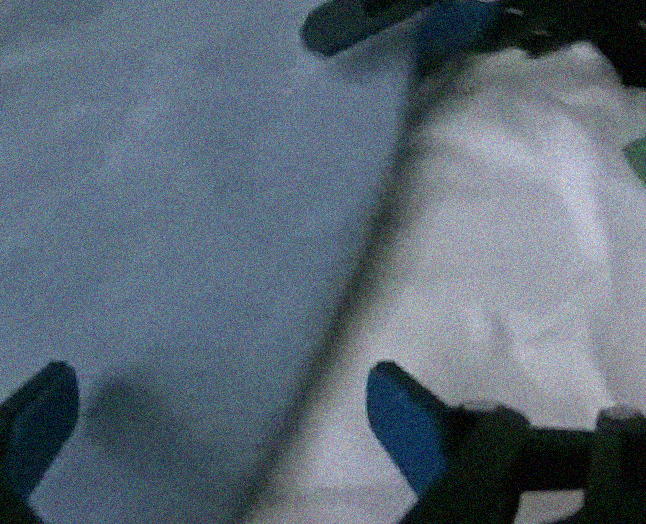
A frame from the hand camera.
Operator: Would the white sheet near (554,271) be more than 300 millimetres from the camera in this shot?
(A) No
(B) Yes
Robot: A
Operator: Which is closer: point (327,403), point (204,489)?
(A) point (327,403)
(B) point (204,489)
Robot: B
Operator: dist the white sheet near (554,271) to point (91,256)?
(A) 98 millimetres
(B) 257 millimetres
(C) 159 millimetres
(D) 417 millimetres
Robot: C
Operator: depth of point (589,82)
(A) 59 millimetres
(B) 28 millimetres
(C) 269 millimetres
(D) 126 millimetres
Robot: C
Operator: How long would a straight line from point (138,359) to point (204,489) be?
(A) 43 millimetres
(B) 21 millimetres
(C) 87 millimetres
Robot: A
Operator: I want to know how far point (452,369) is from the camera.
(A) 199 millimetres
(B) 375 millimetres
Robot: A
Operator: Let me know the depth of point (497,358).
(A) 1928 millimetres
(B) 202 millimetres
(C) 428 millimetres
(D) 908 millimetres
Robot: B
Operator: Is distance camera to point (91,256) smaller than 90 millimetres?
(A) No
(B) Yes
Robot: A
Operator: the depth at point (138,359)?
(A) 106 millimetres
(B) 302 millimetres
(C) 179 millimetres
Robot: C
